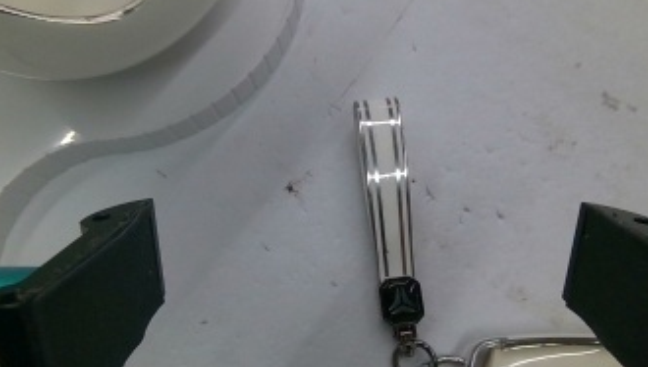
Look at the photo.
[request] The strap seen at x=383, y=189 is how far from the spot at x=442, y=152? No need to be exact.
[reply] Approx. 3 cm
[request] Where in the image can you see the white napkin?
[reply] Not in this picture
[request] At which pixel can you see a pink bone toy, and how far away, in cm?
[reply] Not in this picture
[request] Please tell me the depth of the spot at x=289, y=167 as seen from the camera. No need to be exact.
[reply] Approx. 18 cm
